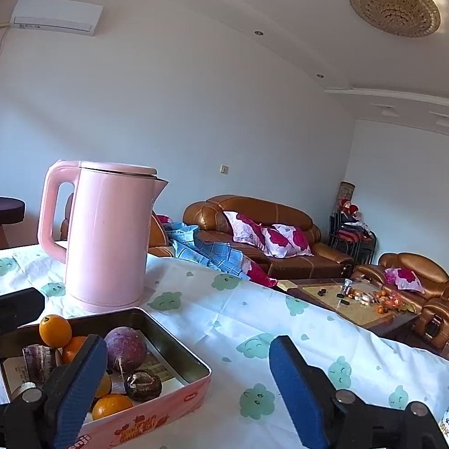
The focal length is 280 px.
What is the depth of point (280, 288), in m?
1.698
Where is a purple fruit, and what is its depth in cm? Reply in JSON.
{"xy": [127, 349], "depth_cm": 28.7}
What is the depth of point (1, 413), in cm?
6.8
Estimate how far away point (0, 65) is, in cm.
147.4
